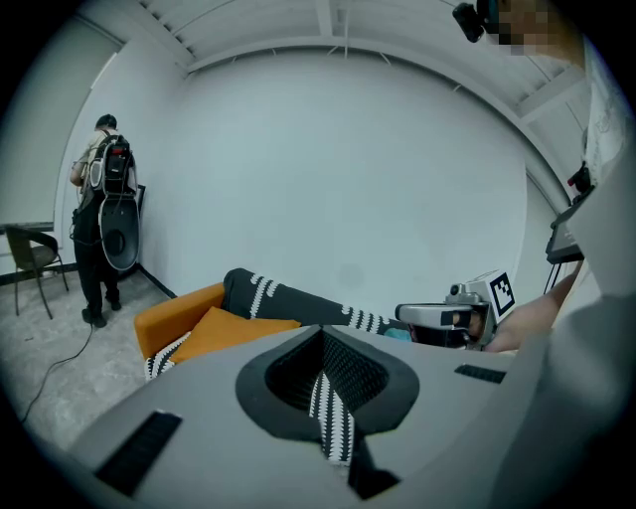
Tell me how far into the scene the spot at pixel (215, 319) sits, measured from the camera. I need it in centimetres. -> 59.0 cm
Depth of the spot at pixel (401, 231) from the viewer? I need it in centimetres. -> 80.5 cm
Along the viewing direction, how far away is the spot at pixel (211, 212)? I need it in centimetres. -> 93.1 cm
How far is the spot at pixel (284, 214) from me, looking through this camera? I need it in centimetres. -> 87.1 cm
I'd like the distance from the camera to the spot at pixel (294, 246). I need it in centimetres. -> 88.0 cm
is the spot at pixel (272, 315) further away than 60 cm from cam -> yes
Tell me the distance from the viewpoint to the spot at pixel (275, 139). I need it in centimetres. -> 83.8 cm
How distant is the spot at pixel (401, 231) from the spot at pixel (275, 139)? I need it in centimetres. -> 99.7 cm
